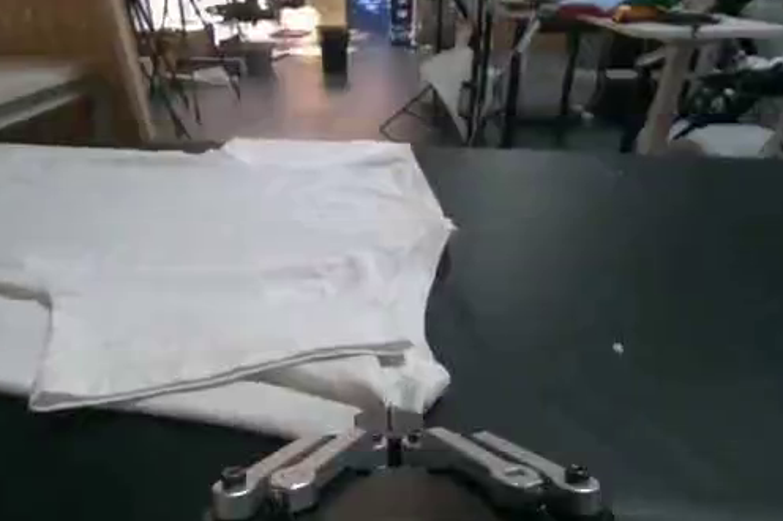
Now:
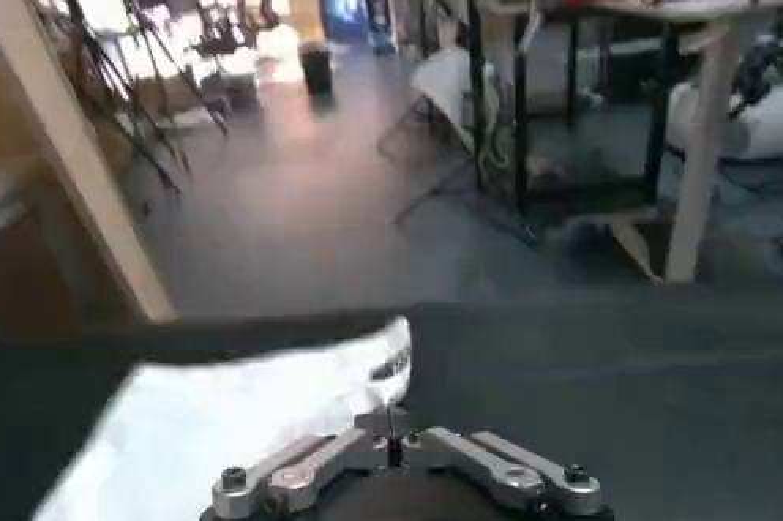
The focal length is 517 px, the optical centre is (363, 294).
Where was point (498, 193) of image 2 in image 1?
hidden
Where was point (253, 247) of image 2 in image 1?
hidden
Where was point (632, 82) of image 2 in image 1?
[623, 107]
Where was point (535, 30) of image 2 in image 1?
[532, 34]
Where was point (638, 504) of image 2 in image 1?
[472, 203]
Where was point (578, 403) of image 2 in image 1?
[459, 177]
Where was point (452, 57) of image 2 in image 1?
[460, 52]
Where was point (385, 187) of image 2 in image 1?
hidden
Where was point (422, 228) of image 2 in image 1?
hidden
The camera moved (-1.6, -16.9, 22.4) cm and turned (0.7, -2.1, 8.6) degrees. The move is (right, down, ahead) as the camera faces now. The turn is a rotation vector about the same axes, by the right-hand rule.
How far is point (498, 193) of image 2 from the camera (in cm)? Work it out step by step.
In image 1: hidden, so can't triangulate
Depth by eye ≈ 248.9 cm
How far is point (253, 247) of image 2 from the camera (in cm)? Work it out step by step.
In image 1: hidden, so can't triangulate
Depth by eye ≈ 249.1 cm
